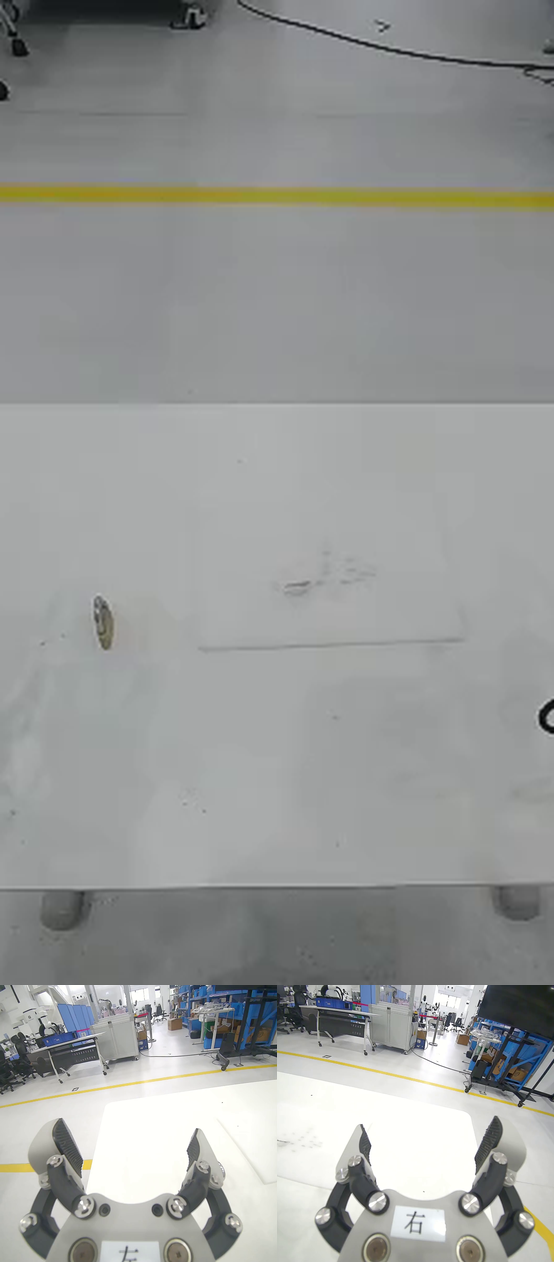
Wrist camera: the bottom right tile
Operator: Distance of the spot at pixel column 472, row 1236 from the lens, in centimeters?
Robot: 4.7cm
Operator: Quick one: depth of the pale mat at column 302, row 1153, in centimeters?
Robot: 29.1cm
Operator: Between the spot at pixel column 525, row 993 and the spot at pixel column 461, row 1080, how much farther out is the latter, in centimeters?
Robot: 124.4cm
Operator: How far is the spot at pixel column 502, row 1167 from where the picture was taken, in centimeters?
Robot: 6.7cm
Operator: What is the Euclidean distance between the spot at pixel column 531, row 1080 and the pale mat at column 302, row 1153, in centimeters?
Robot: 341.0cm
